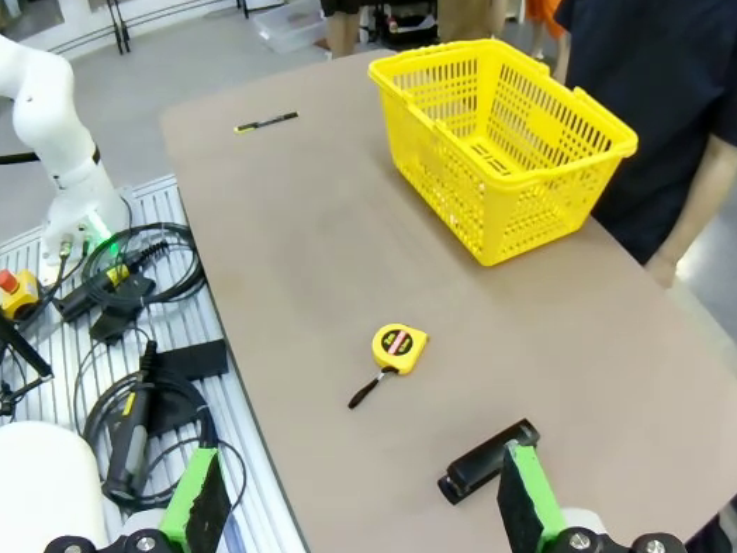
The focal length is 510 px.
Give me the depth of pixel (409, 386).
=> 23.5 in from the camera.
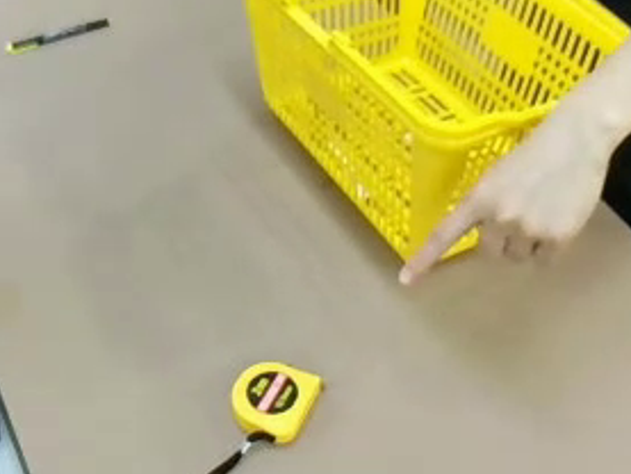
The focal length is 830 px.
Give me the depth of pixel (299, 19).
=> 26.3 in from the camera.
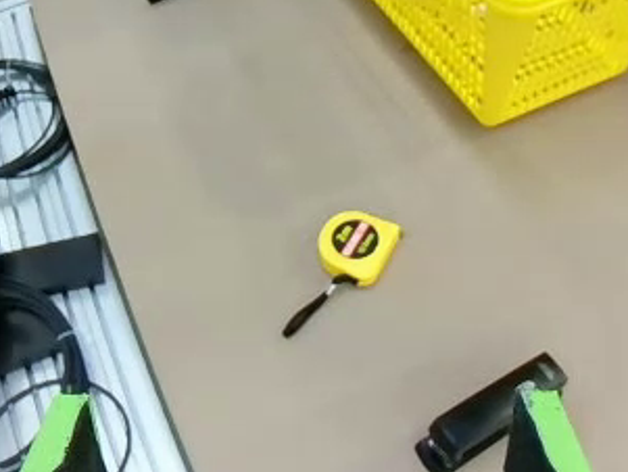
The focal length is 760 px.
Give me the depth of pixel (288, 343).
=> 23.3 in from the camera.
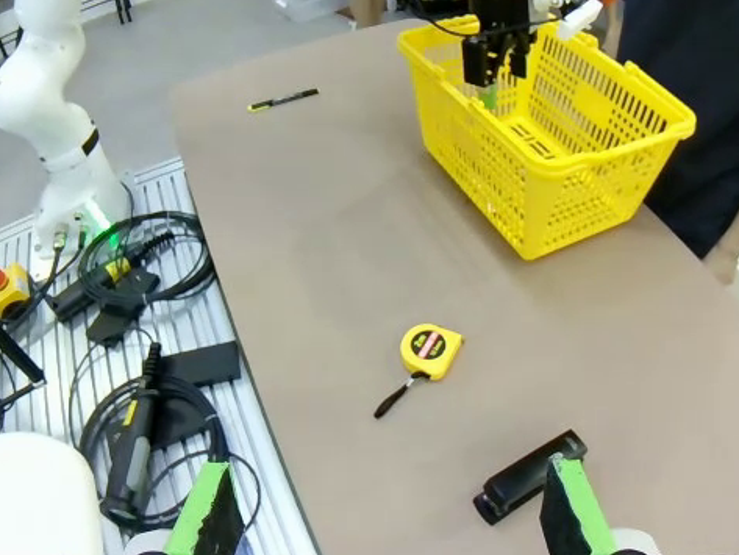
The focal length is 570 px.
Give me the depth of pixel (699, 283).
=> 26.1 in from the camera.
